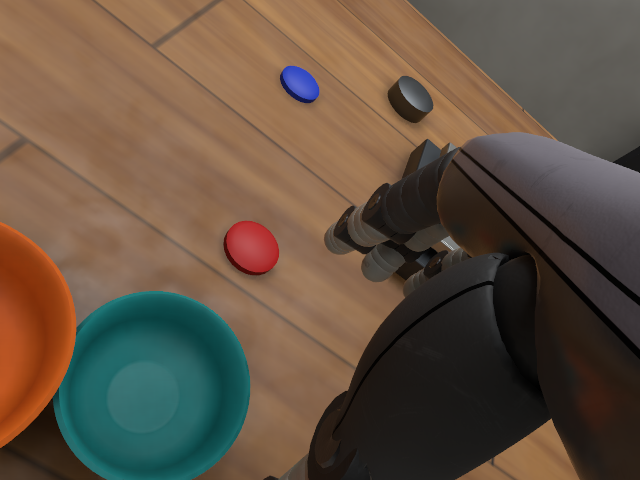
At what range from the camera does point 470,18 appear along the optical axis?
95.00 inches

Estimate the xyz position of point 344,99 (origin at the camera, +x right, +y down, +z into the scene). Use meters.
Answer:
(0.023, -0.134, 0.464)

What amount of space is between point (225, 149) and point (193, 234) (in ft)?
0.259

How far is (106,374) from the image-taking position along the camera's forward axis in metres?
0.230

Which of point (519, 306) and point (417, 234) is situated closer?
point (519, 306)

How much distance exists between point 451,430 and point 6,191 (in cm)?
26.1

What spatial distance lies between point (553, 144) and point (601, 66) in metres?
2.750

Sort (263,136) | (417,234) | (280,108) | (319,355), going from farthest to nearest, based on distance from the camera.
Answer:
(280,108)
(263,136)
(319,355)
(417,234)

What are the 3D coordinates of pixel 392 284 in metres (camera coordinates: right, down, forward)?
(0.057, 0.035, 0.380)

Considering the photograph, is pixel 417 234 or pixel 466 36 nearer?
pixel 417 234

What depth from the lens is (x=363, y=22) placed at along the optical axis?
558 millimetres

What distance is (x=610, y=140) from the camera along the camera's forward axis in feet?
8.503

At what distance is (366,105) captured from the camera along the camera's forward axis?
480 millimetres

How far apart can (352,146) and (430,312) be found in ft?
1.211

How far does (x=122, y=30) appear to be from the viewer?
1.148ft

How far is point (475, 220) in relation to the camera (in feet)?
0.318

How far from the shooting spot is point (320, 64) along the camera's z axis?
0.469 m

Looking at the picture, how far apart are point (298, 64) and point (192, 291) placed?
0.260 metres

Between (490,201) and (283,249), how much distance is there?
0.822ft

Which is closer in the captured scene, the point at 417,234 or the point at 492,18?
the point at 417,234

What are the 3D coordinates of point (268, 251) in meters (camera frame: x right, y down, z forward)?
(-0.034, 0.008, 0.318)

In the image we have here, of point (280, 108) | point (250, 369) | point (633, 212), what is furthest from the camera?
point (280, 108)

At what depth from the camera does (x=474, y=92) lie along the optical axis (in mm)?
636
